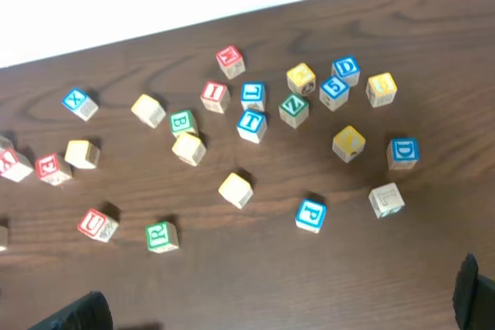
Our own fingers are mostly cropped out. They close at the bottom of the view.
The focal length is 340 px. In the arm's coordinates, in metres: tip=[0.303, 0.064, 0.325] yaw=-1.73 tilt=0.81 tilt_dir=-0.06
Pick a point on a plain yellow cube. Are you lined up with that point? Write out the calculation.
Plain yellow cube: pixel (348, 141)
Going straight down, the gripper lands at: (306, 322)
Error right in the picture ≈ 0.061 m
Error up in the picture ≈ 0.218 m
Picture right, in the arm's axes = (cos(yaw), sin(yaw)) = (cos(-1.73), sin(-1.73)) = (-0.159, -0.987)
Picture up, in the arm's axes = (-sin(yaw), cos(yaw)) = (0.987, -0.159)
Move = error right × picture right + error up × picture up = 0.061 × (-0.159, -0.987) + 0.218 × (0.987, -0.159) = (0.205, -0.095) m
New position = tip + move = (0.303, 0.064) + (0.205, -0.095) = (0.508, -0.031) m
Distance to move = √(0.205² + (-0.095)²) = 0.226 m
Lined up (within 0.02 m)? 0.226 ≥ 0.02, so no
